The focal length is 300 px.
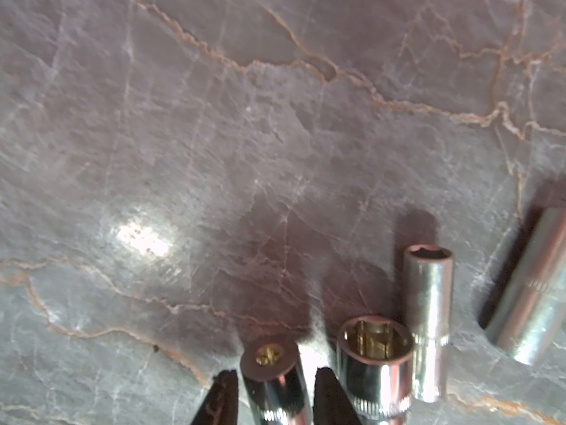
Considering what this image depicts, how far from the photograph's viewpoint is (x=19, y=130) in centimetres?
8.6

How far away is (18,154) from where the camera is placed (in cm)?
8.7

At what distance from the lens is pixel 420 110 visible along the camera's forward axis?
0.312ft

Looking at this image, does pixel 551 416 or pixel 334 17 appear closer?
pixel 334 17

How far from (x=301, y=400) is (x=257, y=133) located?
81mm

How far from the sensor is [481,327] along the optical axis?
0.11 m

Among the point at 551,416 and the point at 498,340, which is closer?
the point at 498,340

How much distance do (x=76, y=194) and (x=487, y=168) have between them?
0.436ft

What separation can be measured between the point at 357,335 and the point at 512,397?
0.08m

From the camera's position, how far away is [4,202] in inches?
3.52

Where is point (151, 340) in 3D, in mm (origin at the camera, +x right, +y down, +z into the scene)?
(-46, 42, 103)

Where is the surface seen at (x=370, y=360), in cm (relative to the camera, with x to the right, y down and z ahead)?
(2.6, 4.1, 8.9)

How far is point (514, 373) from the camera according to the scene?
0.12 meters

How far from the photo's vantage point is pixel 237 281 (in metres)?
0.10

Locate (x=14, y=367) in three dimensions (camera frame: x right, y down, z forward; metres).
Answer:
(-0.094, 0.051, 0.101)

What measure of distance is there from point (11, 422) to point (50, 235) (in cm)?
7.0

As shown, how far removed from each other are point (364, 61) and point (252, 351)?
0.09 m

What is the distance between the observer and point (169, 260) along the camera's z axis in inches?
3.85

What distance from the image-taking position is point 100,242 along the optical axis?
3.72 inches

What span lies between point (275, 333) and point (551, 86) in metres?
0.12
